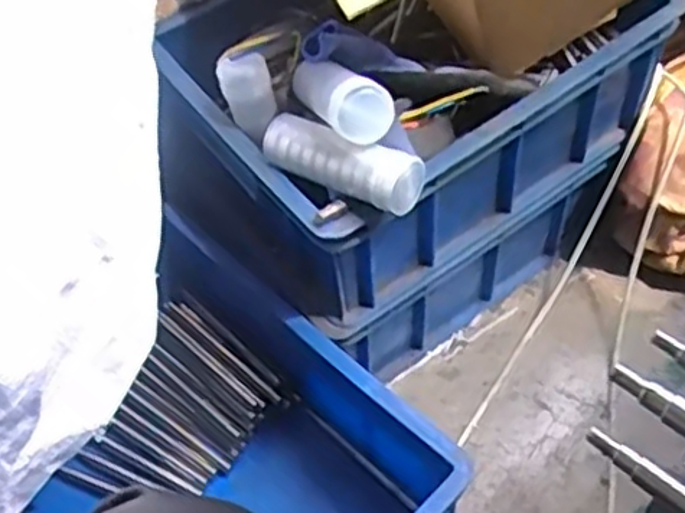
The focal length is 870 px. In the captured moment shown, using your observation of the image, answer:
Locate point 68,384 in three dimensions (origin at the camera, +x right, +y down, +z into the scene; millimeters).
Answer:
(-176, 82, 567)

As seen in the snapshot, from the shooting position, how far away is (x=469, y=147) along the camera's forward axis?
67.9 centimetres

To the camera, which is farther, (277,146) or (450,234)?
(450,234)

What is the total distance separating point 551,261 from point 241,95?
436 mm

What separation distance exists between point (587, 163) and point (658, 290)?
179mm

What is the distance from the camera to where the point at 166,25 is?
0.791m

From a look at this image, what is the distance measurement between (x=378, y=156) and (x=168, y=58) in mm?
257

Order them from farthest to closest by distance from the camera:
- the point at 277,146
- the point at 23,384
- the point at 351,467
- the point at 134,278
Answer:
the point at 351,467
the point at 277,146
the point at 134,278
the point at 23,384

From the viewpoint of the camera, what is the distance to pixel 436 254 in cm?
77.0

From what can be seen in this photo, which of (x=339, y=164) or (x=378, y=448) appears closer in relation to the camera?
(x=339, y=164)

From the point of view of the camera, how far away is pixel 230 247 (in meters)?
0.799

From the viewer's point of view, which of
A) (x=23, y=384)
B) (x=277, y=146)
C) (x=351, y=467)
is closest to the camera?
(x=23, y=384)

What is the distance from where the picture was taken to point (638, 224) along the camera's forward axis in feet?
2.813

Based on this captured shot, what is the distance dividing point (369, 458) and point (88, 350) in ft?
1.109

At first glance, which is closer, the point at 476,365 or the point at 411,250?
the point at 411,250

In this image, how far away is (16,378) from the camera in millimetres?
518

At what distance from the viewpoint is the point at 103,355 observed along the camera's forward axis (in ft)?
1.906

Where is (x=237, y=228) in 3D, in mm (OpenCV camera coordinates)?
(-95, -25, 792)

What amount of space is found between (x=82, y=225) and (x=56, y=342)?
80 mm

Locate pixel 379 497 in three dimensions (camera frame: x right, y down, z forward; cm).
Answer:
(3.4, 22.1, 79.8)

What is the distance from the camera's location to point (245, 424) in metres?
0.840

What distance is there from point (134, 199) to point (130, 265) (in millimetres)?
53

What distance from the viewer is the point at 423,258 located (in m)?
0.767
